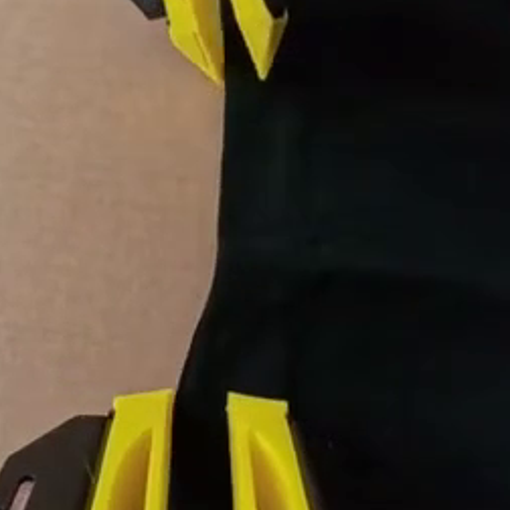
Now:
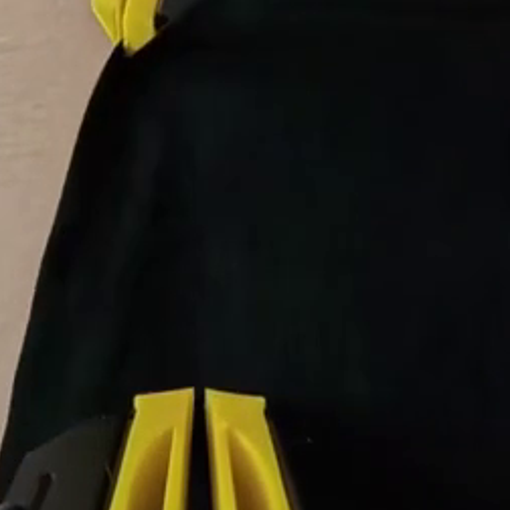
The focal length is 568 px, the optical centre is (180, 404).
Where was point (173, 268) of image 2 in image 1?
[325, 72]
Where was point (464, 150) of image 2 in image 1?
[491, 58]
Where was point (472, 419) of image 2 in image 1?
out of view
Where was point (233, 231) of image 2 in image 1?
[362, 62]
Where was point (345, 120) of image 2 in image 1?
[416, 19]
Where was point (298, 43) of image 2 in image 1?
out of view
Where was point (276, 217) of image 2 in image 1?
[389, 61]
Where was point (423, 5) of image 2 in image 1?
out of view
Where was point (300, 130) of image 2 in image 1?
[388, 17]
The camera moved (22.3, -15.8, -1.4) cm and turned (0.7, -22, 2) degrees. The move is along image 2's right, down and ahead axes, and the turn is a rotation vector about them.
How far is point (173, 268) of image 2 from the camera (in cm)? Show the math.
Match in image 1: (325, 72)
Lens distortion: too large to triangulate
Depth: about 30.8 cm
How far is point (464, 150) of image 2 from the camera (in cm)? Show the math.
Match in image 1: (491, 58)
Lens distortion: too large to triangulate
Depth: about 28.6 cm
